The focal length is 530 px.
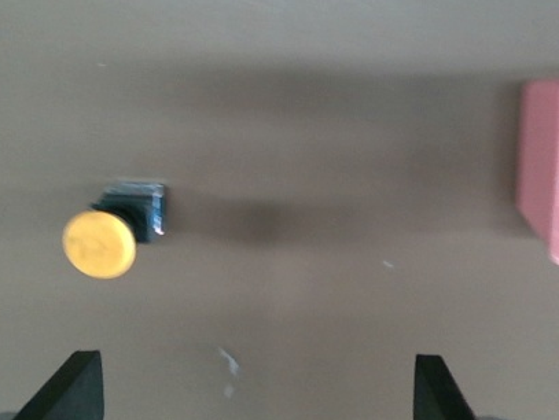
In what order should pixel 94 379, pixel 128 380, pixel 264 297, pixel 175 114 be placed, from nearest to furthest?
1. pixel 94 379
2. pixel 175 114
3. pixel 264 297
4. pixel 128 380

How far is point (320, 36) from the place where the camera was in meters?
0.334

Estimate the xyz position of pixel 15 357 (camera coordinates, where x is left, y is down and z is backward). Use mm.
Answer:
(201, 112, -419)

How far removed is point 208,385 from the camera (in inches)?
16.74

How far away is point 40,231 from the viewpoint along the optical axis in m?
0.382

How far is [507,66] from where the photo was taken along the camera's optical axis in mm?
338

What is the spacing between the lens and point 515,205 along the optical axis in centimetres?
37.1

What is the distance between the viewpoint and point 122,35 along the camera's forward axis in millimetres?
335

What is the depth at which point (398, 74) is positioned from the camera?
1.121 feet

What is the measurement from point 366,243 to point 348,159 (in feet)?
0.209

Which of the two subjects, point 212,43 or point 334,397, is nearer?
point 212,43

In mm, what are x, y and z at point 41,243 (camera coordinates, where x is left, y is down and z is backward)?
(169, 23, -386)

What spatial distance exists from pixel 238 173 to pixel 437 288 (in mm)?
170

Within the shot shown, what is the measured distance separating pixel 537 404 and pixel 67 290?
1.236ft

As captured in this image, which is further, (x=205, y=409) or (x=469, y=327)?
(x=205, y=409)

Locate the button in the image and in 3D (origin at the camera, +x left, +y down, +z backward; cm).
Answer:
[102,242], at (9.7, 1.7, -29.8)

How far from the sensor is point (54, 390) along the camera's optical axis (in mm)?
131

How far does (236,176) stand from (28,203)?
5.80 inches
